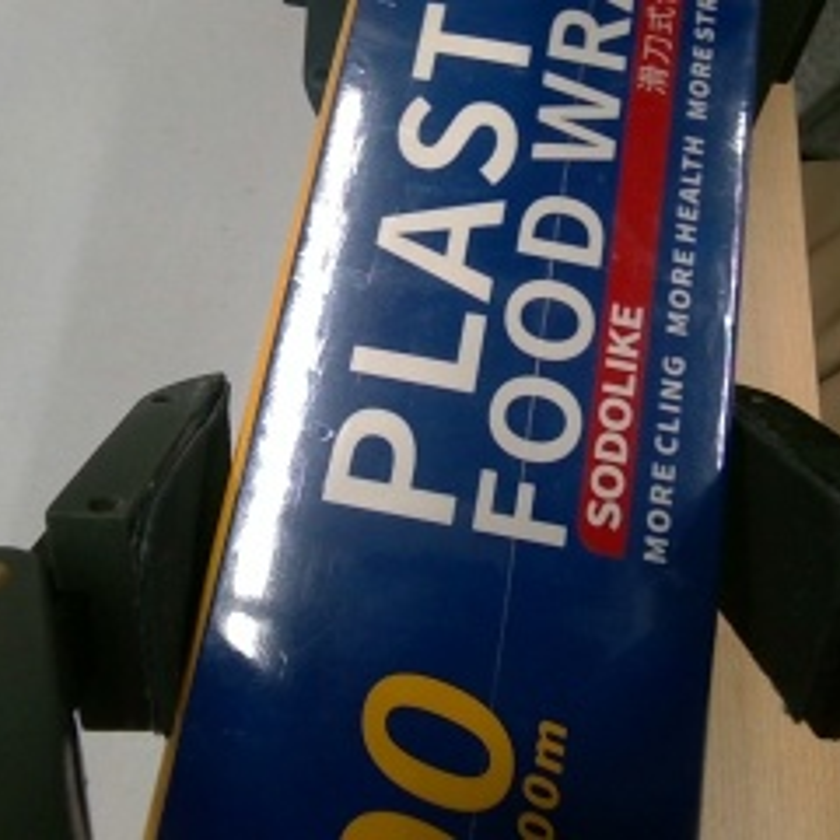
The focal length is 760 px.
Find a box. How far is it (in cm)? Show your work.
Position in the image: (446, 691)
Edge pixels: (253, 404), (721, 439)
Span in pixels = √((721 - 253)² + (439 - 404)²) = 469 px
Actual span ≈ 5.0 cm
Depth = focal length × actual span / span in pixels = 760 × 5.0 / 469 = 8.1 cm
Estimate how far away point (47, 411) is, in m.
0.19
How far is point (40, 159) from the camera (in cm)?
20.4
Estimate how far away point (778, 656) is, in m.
0.08
